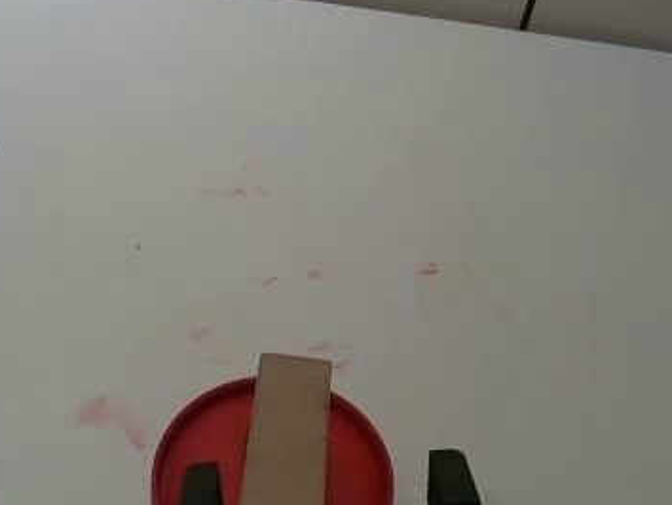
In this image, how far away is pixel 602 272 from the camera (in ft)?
1.02

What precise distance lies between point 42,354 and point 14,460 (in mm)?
39

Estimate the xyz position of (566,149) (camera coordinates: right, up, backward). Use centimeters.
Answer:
(11.0, 4.9, -36.4)

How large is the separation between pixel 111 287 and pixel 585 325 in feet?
0.58

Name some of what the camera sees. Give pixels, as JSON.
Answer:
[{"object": "stamp", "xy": [280, 466]}]

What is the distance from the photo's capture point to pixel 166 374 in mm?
242

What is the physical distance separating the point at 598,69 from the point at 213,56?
21.2 cm

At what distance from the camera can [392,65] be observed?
0.40 m

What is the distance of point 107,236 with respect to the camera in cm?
28.1

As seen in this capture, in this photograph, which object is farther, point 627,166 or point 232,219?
point 627,166

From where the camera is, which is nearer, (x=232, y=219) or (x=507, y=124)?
(x=232, y=219)

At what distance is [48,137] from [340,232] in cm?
13.1

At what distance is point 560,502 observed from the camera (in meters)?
0.23

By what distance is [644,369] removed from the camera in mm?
276

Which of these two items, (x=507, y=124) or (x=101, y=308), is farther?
(x=507, y=124)

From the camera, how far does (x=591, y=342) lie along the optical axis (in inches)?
11.09

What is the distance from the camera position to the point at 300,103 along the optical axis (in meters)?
0.36

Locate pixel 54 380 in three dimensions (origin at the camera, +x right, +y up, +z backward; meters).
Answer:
(-0.090, -0.041, -0.234)
